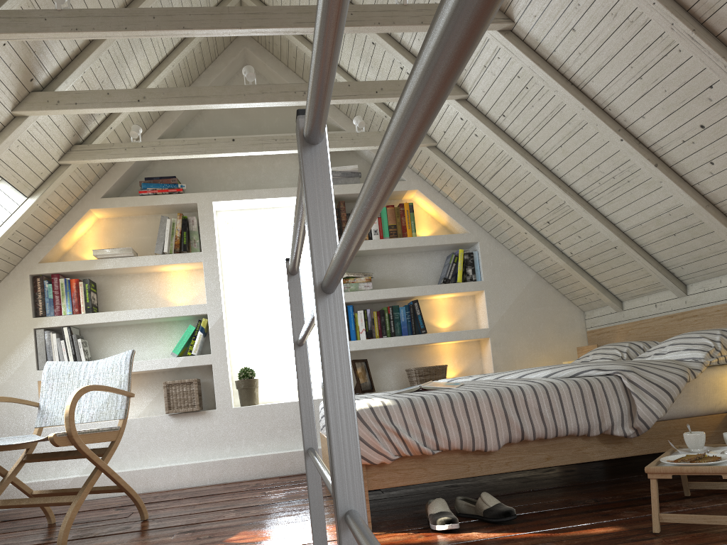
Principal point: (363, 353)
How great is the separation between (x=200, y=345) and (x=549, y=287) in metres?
2.37

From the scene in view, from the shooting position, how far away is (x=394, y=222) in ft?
13.7

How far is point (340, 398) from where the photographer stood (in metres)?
0.67

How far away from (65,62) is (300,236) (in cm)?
242

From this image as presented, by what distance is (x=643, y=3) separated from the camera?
1.99m

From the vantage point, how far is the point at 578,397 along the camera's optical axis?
2.27m

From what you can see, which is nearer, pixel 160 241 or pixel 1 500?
pixel 1 500

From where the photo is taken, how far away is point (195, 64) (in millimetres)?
3878

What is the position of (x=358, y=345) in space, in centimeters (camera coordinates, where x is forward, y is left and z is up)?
(407, 3, 5)

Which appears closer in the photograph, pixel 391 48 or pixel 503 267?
pixel 391 48

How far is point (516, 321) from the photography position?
4.22m

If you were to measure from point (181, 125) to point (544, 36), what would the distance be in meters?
2.56

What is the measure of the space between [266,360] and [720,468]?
311cm

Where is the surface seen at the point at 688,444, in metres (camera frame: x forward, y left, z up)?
(2.06, -1.07, -0.30)

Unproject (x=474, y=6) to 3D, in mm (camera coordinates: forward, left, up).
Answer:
(174, -31, 97)

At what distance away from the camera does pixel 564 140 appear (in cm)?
289

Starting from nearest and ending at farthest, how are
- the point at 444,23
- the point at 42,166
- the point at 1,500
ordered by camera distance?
the point at 444,23 < the point at 1,500 < the point at 42,166

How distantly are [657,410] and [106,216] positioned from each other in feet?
11.4

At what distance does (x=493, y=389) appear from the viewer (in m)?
2.26

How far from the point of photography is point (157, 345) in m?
4.08

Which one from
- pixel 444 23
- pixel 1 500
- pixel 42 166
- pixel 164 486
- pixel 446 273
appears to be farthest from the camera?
pixel 446 273

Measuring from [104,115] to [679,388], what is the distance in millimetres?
3155
